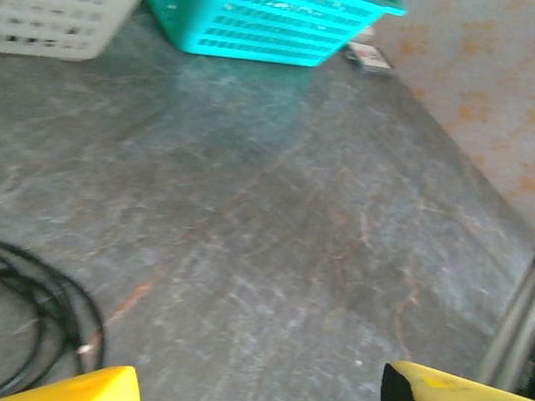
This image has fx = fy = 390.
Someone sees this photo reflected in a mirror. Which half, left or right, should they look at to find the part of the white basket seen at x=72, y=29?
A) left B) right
B
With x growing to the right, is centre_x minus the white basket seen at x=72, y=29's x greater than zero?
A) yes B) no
A
